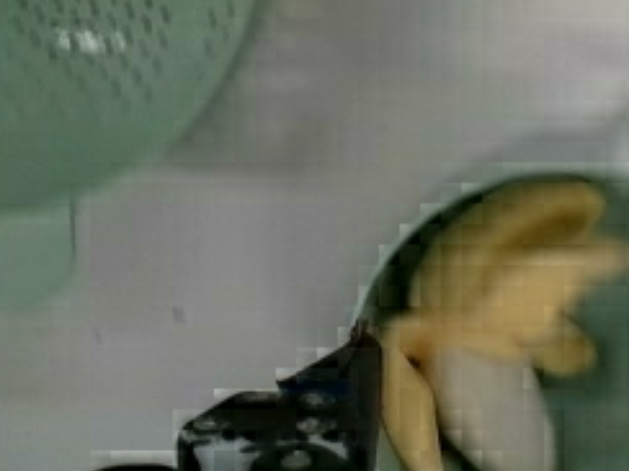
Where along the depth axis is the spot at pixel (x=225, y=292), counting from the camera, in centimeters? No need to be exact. 27
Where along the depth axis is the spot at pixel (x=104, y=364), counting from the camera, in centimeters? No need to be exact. 27
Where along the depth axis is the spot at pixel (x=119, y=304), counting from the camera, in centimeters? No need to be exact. 27
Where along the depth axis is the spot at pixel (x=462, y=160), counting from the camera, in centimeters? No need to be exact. 27
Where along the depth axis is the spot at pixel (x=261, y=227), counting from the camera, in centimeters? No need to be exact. 27
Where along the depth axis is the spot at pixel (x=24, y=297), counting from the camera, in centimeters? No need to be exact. 27
